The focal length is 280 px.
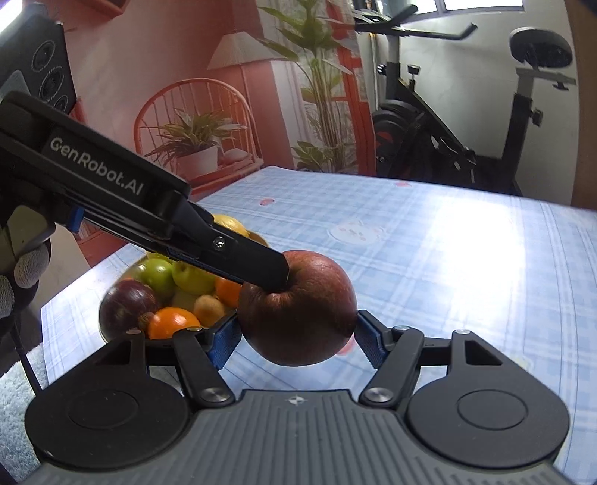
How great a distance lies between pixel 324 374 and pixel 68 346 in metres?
0.290

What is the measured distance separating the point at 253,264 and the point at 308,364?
55 mm

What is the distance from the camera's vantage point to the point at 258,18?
711mm

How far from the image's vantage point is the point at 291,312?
11.1 centimetres

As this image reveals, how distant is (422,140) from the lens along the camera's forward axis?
38.14 inches

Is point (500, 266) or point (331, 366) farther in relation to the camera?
point (500, 266)

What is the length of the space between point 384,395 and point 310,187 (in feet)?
1.431

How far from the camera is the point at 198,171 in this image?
86.3cm

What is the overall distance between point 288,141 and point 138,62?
602 millimetres

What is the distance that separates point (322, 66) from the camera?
0.879m

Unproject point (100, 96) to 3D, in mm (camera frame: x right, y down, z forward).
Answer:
(-611, -473, 620)

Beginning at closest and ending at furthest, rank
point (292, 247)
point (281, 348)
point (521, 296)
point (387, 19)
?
point (281, 348), point (521, 296), point (292, 247), point (387, 19)

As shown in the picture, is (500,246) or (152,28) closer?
(500,246)

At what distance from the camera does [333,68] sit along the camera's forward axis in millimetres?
896

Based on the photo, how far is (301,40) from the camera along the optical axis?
80.6 cm

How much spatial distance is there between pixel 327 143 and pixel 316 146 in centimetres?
4.7

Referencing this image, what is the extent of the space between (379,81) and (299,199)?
3.402 feet

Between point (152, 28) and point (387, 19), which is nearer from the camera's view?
point (152, 28)

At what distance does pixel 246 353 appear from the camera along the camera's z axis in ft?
0.640

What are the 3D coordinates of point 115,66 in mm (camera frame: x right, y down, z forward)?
(-566, -564, 598)

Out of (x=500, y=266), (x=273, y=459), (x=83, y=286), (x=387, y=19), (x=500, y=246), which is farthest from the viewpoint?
(x=387, y=19)

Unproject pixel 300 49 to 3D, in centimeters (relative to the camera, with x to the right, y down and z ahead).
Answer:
(2.0, -71.1, 82.1)

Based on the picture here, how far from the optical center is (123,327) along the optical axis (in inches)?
7.02
